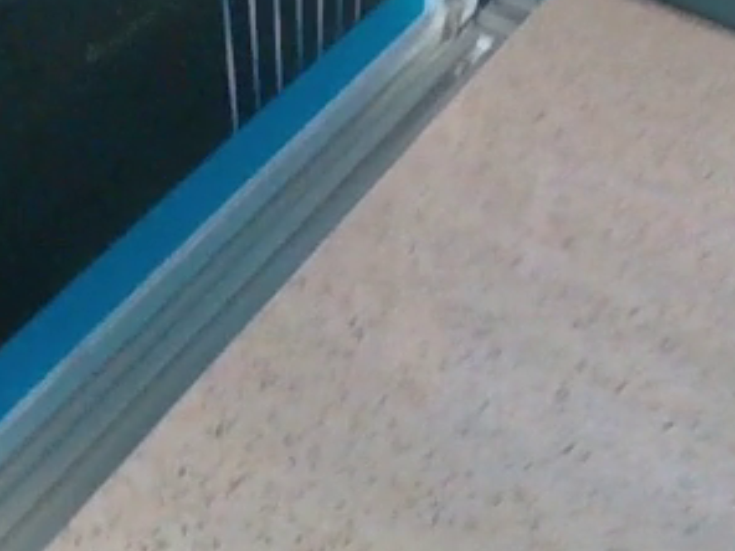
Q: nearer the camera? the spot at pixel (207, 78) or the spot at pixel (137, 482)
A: Comparing the spot at pixel (207, 78) with the spot at pixel (137, 482), the nearer to the camera is the spot at pixel (137, 482).
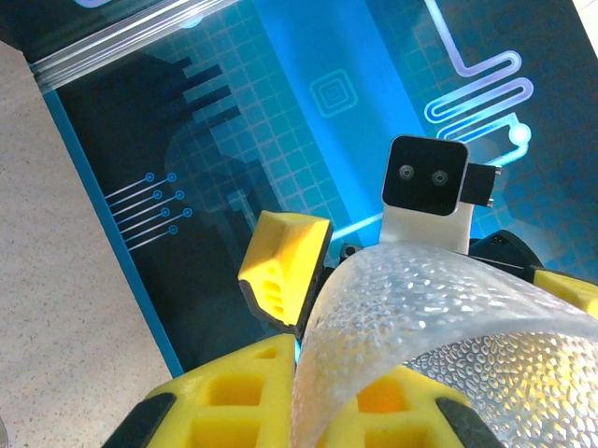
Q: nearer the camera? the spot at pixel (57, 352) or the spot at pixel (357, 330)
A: Comparing the spot at pixel (57, 352) with the spot at pixel (357, 330), the nearer to the camera is the spot at pixel (357, 330).
